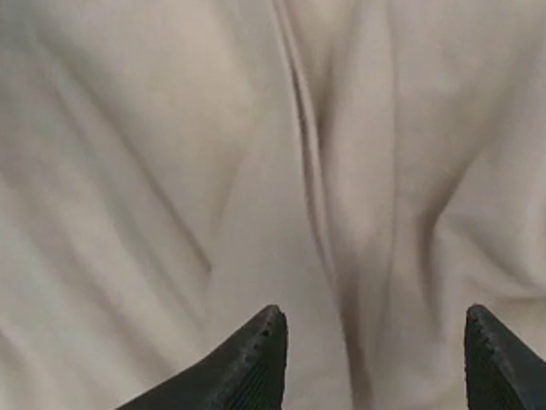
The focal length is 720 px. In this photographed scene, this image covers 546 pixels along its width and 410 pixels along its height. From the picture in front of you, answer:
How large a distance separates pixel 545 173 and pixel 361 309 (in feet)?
0.21

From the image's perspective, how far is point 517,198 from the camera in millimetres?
188

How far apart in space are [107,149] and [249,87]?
0.163 feet

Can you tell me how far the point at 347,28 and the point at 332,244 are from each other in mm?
61

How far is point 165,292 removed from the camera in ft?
0.76

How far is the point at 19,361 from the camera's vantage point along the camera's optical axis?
25.7cm

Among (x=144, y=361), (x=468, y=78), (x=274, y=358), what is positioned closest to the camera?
(x=274, y=358)

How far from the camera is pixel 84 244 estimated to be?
24.0 cm

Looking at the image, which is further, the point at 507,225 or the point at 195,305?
the point at 195,305

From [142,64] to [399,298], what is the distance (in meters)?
0.10

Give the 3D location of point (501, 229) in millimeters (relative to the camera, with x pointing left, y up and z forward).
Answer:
(-63, -7, 191)

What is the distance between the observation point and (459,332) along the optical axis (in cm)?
20.0

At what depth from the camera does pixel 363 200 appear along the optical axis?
0.673 ft

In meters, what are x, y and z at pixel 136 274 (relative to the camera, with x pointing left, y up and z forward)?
(0.042, -0.022, 0.234)

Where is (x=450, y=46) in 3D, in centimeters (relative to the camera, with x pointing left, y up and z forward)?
(-4.8, 4.3, 18.9)

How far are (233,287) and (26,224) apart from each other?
78 millimetres

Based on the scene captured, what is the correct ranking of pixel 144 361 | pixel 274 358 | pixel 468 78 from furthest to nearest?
pixel 144 361, pixel 468 78, pixel 274 358

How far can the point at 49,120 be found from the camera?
240 millimetres

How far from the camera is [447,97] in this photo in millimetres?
191

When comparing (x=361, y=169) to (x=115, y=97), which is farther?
(x=115, y=97)

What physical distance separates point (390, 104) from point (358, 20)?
25mm

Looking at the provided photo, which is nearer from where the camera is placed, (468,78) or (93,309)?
(468,78)

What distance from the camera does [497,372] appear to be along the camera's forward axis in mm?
101
